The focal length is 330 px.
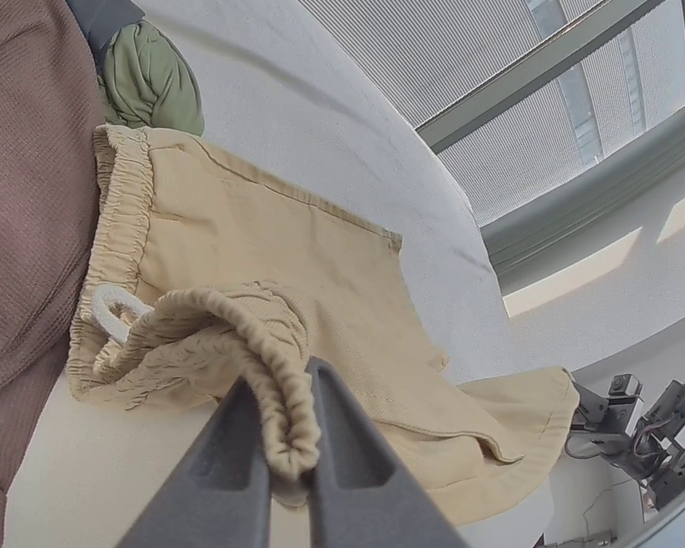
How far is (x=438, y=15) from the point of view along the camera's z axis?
1.03 m

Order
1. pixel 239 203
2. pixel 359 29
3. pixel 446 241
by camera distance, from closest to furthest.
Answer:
pixel 239 203 < pixel 446 241 < pixel 359 29

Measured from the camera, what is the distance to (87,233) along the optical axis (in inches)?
6.02

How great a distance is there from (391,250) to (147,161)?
1.362 ft

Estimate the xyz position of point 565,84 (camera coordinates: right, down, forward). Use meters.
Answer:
(1.063, -0.777, 1.230)

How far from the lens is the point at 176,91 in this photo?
223 millimetres

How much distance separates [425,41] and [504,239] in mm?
1194

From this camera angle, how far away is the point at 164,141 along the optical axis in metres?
0.19

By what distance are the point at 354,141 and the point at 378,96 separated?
1.844ft

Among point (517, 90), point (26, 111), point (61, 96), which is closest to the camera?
point (26, 111)

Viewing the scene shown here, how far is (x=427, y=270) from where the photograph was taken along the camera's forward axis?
2.214 ft

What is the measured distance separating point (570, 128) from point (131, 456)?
197.3 cm

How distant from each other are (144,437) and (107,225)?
0.420 feet

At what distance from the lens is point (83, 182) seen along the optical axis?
0.15 meters

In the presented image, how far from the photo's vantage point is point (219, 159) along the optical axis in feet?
0.90

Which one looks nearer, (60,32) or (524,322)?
(60,32)

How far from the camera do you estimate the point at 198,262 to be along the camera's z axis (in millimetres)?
190

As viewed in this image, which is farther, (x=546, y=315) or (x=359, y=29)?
(x=546, y=315)

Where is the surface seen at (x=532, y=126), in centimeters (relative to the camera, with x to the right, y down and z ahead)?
(93.9, -64.3, 140.8)

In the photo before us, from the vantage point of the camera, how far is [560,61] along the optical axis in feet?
3.62

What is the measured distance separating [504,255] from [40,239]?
85.70 inches

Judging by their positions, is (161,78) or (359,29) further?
(359,29)

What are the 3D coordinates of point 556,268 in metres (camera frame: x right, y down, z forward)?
(1.348, 0.027, 1.979)
